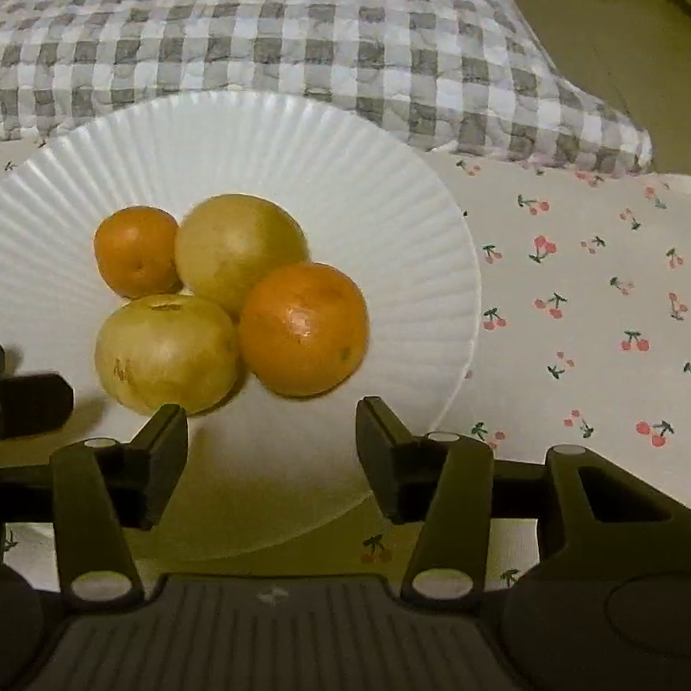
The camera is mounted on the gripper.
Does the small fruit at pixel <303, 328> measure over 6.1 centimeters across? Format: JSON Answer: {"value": false}
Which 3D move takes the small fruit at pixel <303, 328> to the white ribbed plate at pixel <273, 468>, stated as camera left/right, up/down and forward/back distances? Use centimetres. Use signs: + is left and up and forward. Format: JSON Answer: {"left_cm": 0.9, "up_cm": -4.0, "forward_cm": -1.4}
